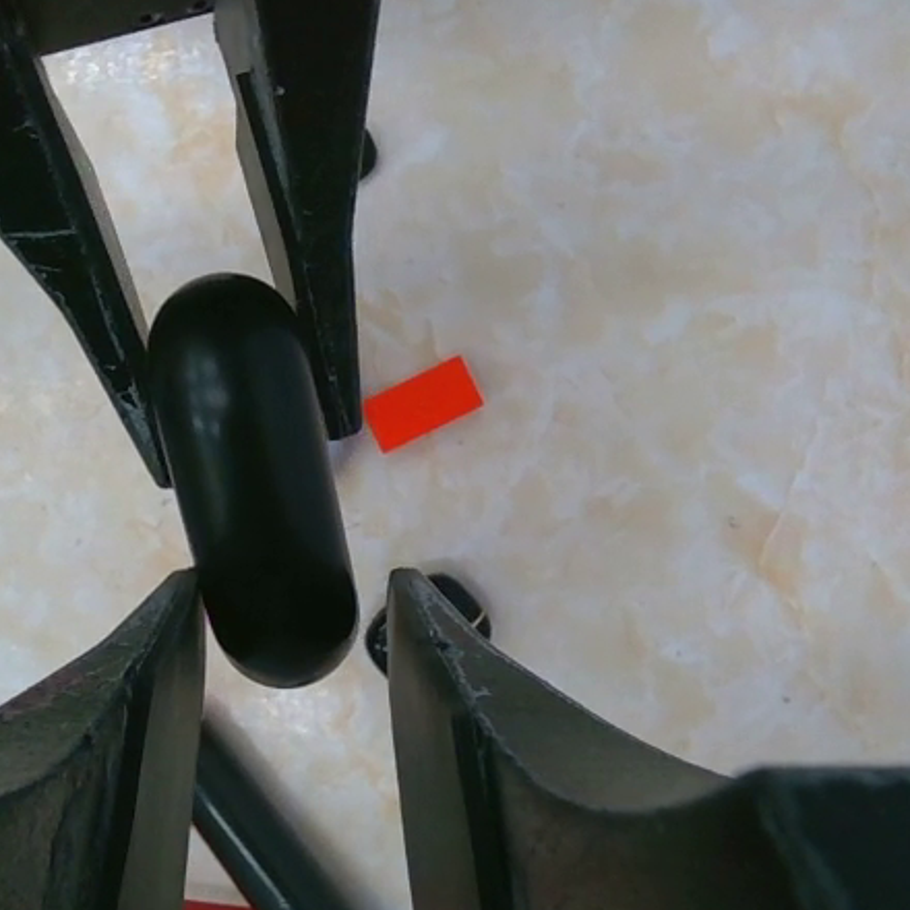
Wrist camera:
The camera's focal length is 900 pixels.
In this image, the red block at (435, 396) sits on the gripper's right.
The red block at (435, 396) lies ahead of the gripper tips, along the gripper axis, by 7.9 in.
